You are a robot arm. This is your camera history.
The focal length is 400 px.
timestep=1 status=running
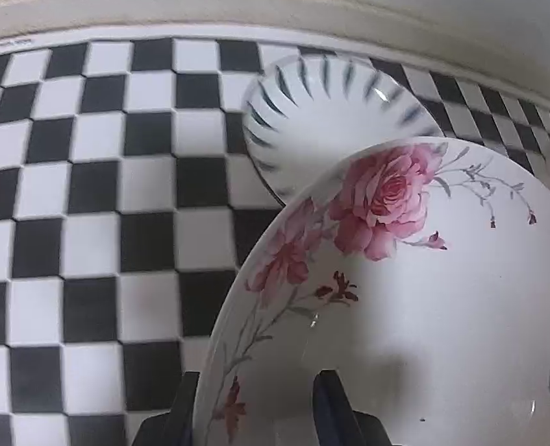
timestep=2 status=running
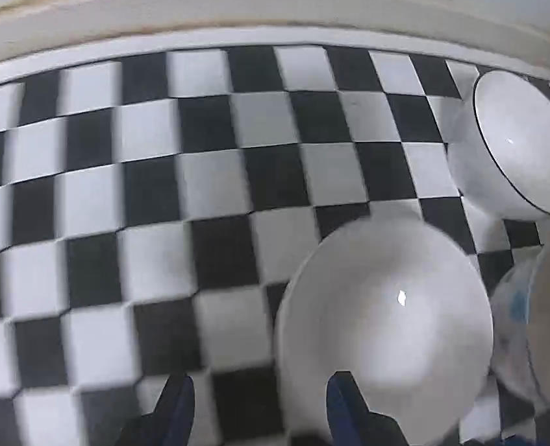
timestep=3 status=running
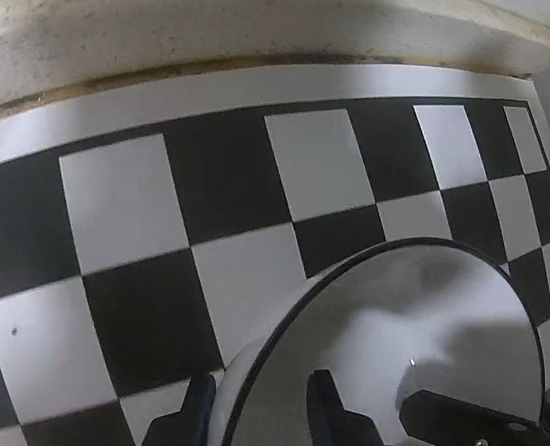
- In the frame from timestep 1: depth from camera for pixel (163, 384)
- Pixel (163, 384) sits about 20.4 cm away.
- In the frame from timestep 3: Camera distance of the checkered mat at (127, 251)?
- The camera is 11.4 cm from the checkered mat at (127, 251).
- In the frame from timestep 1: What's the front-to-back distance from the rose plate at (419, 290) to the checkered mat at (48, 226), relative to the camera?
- Just about 6.3 cm.
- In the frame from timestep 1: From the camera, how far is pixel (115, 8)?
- About 29.6 cm.
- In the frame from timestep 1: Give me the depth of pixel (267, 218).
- About 26.1 cm.
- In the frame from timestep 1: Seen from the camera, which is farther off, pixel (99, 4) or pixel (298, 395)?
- It would be pixel (99, 4).
